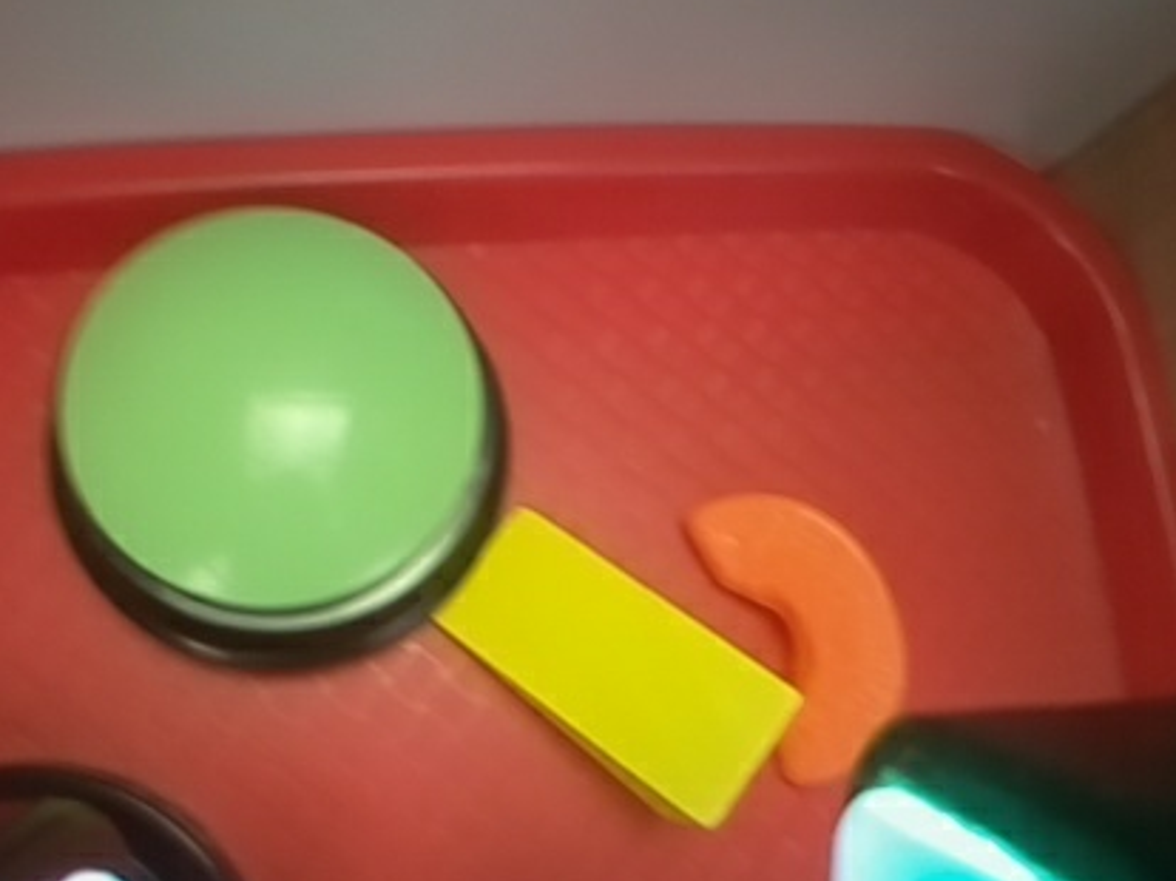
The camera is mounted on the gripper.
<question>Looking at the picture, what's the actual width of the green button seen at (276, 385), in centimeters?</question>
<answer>approx. 7.0cm</answer>
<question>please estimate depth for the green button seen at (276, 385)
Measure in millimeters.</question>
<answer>approx. 152mm</answer>
